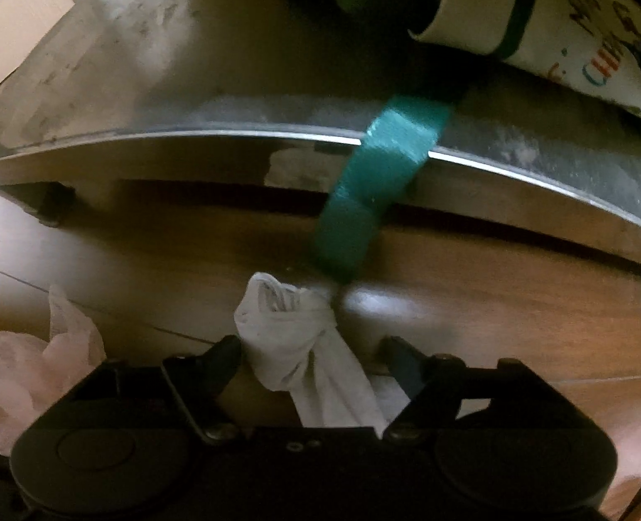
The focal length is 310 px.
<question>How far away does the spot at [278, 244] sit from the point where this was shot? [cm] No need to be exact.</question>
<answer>18cm.</answer>
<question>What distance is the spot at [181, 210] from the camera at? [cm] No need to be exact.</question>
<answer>19cm.</answer>
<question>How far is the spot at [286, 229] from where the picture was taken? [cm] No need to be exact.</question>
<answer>18cm.</answer>
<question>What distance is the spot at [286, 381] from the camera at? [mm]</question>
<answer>137mm.</answer>
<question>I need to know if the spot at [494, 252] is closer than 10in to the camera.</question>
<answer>Yes.</answer>
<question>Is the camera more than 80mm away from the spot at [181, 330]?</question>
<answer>Yes.</answer>
